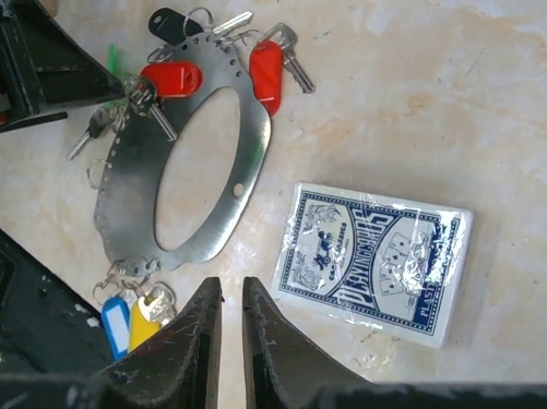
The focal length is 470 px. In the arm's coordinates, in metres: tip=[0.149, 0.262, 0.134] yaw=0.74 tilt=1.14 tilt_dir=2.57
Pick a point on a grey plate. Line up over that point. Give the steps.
Grey plate: at (127, 200)
Where the gripper would land: (335, 296)
Gap right in the image ≈ -0.155 m
Gap up in the image ≈ 0.071 m
Image right, in the arm's axes = (cos(yaw), sin(yaw)) = (cos(0.74), sin(0.74)) = (0.738, 0.674)
Image up, in the arm's axes = (-sin(yaw), cos(yaw)) = (-0.674, 0.738)
Move = gap right × image right + gap up × image up = -0.155 × (0.738, 0.674) + 0.071 × (-0.674, 0.738) = (-0.162, -0.052) m
Goal = tip + move = (0.149, 0.262) + (-0.162, -0.052) = (-0.013, 0.210) m
Length of the move = √((-0.162)² + (-0.052)²) = 0.170 m
Lined up before moving (within 0.02 m)? 0.170 ≥ 0.02, so no
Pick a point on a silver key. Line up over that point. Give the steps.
Silver key: at (281, 34)
Where the gripper would land: (335, 296)
Gap right in the image ≈ -0.031 m
Gap up in the image ≈ 0.161 m
Image right, in the arm's axes = (cos(yaw), sin(yaw)) = (cos(0.74), sin(0.74)) = (0.738, 0.674)
Image up, in the arm's axes = (-sin(yaw), cos(yaw)) = (-0.674, 0.738)
Move = gap right × image right + gap up × image up = -0.031 × (0.738, 0.674) + 0.161 × (-0.674, 0.738) = (-0.131, 0.098) m
Goal = tip + move = (0.149, 0.262) + (-0.131, 0.098) = (0.018, 0.360) m
Length of the move = √((-0.131)² + 0.098²) = 0.164 m
Lined up before moving (within 0.02 m)? 0.164 ≥ 0.02, so no
